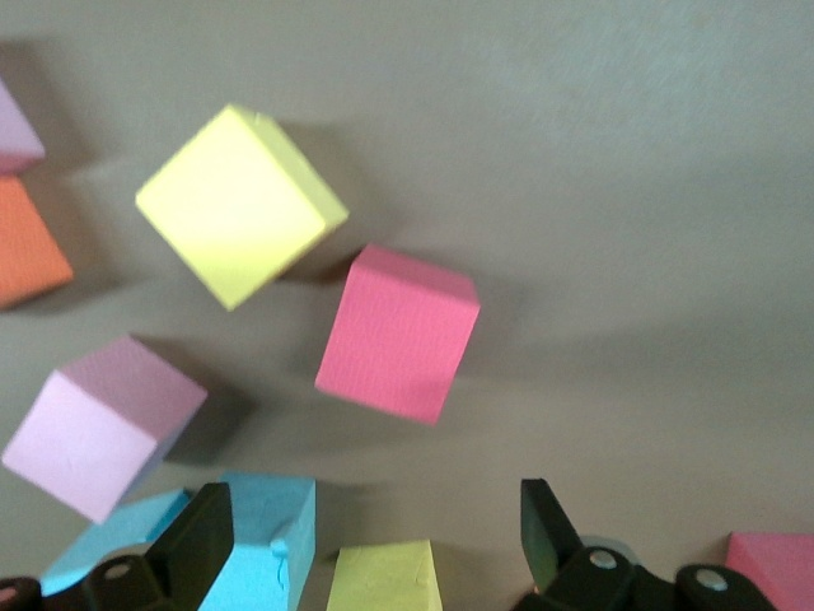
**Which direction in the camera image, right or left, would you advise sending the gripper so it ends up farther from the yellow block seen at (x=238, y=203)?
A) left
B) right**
B) right

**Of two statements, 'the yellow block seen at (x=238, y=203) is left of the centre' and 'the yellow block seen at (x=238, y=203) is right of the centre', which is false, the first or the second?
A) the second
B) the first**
A) the second

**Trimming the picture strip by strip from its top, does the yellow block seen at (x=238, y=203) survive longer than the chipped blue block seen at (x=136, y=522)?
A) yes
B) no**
B) no

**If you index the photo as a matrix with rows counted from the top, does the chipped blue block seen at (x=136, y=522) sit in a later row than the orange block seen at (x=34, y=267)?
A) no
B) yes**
B) yes

